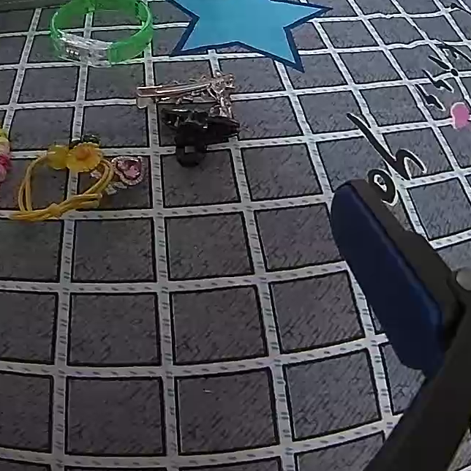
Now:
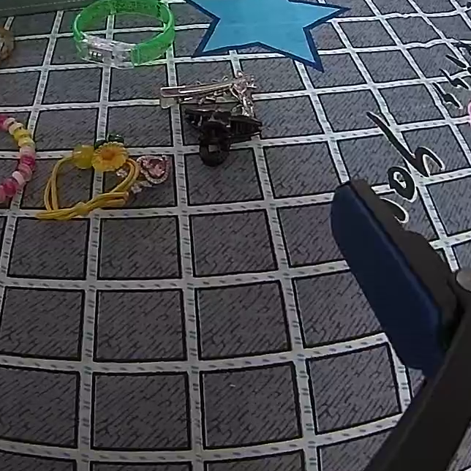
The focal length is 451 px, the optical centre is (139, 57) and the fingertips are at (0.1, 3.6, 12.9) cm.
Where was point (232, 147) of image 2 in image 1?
[209, 148]
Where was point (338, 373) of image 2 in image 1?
[315, 379]
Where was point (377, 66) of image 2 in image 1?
[359, 67]
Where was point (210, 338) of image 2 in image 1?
[185, 343]
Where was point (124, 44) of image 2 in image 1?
[102, 43]
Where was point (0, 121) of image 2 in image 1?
out of view
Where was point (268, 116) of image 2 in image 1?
[246, 117]
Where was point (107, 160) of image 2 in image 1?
[82, 161]
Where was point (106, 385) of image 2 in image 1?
[79, 389]
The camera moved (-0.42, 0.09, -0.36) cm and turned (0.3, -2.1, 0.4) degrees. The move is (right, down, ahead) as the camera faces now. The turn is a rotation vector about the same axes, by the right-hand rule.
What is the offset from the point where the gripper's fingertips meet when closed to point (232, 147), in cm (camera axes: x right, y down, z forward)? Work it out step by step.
Match in image 1: (209, 148)
Lens distortion: small
Corrected for the turn = (209, 148) rotated by (-0.3, 2.1, -0.4) degrees = (227, 151)
Disparity in x = 227 − 232 = -5 px, too small to triangulate
Depth by eye ≈ 23.6 cm
Right of the camera ≈ 5.0 cm
Down from the camera ≈ 4.9 cm
From the fingertips = (right, down, depth) − fingertips = (5.0, 4.9, 23.6) − (0.1, 3.6, 12.9) = (4.9, 1.3, 10.7) cm
Would the fingertips close on that exact spot? no
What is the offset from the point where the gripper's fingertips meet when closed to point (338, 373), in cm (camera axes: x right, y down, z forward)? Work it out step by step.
Match in image 1: (315, 379)
Lens distortion: too large to triangulate
Depth by eye ≈ 13.4 cm
Right of the camera ≈ 7.9 cm
Down from the camera ≈ 12.6 cm
From the fingertips = (right, down, depth) − fingertips = (7.9, 12.6, 13.4) − (0.1, 3.6, 12.9) = (7.8, 9.0, 0.5) cm
Would the fingertips close on that exact spot? no
